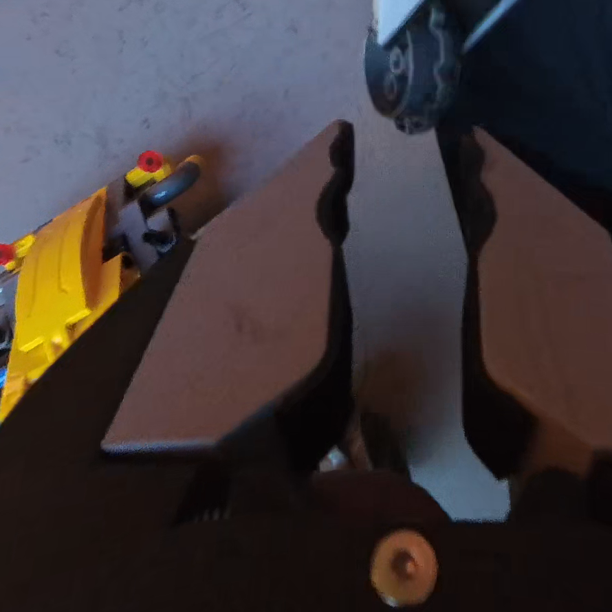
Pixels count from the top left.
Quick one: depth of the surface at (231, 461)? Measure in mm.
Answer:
~71 mm
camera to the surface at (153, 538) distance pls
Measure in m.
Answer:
~0.065 m
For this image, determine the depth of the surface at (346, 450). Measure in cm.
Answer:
~18.3 cm
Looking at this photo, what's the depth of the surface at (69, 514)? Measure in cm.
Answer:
~6.9 cm
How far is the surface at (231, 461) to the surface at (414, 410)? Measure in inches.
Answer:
~5.3 in
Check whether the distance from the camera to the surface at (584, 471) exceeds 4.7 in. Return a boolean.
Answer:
false
